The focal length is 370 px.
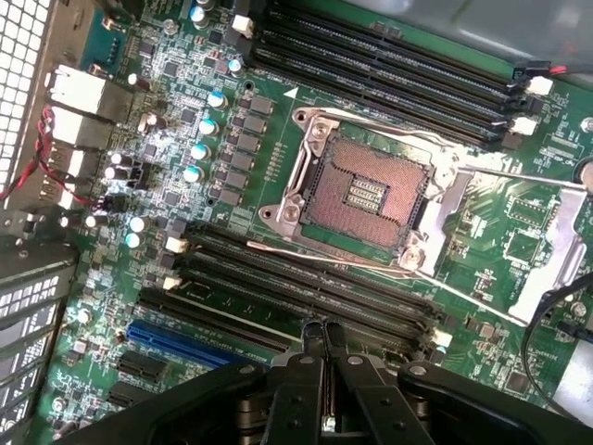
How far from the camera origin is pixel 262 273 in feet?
0.663

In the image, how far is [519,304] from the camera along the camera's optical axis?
0.488 feet

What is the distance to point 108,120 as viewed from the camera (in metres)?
0.193

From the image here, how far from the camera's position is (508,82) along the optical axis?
0.186 metres

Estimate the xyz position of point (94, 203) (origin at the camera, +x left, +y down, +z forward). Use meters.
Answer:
(0.115, -0.013, 0.206)

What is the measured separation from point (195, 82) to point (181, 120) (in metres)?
0.022

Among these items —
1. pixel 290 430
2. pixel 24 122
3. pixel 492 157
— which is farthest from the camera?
pixel 492 157

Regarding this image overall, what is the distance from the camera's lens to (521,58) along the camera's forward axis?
18.2cm

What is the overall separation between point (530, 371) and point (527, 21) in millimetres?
181

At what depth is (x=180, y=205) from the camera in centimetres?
20.4

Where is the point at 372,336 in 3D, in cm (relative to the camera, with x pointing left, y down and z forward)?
(-4.3, 6.1, 20.3)

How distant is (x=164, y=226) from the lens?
0.205 m

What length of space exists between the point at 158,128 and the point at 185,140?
0.016 m

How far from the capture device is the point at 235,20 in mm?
175

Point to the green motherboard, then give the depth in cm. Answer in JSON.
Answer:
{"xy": [519, 251], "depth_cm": 19.9}

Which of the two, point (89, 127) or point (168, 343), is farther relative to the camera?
point (168, 343)

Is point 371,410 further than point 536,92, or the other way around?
point 536,92

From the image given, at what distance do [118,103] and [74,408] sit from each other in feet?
0.596
